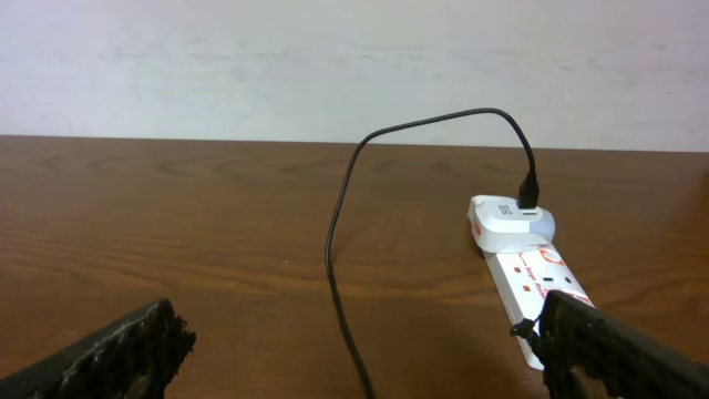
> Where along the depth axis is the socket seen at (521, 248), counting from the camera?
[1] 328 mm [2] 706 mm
[1] 328 mm
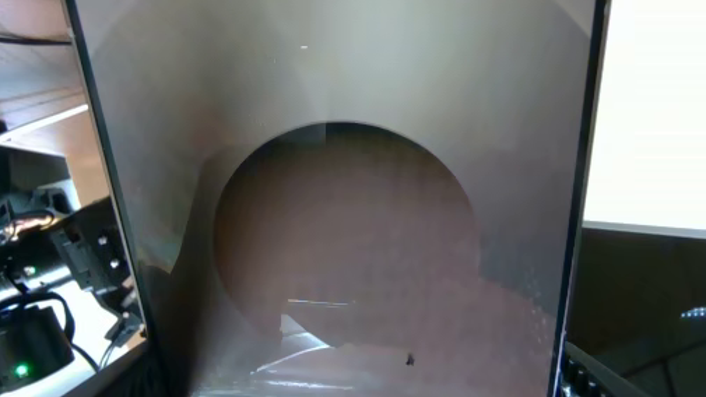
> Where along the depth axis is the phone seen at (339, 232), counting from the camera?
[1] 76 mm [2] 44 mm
[1] 76 mm
